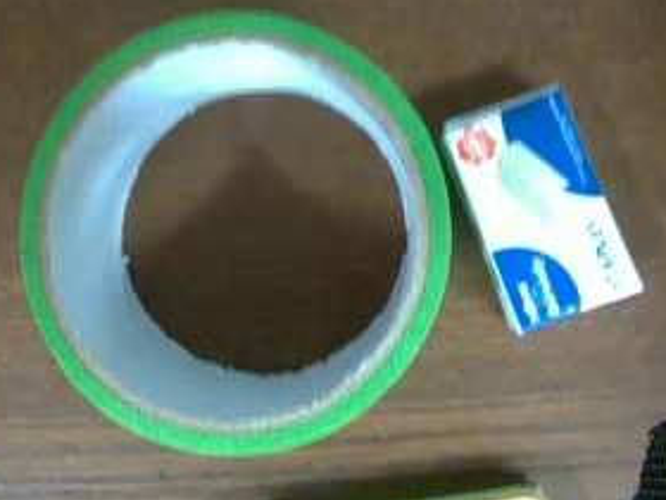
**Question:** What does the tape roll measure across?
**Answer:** The width across the tape roll works out to 0.09 metres.

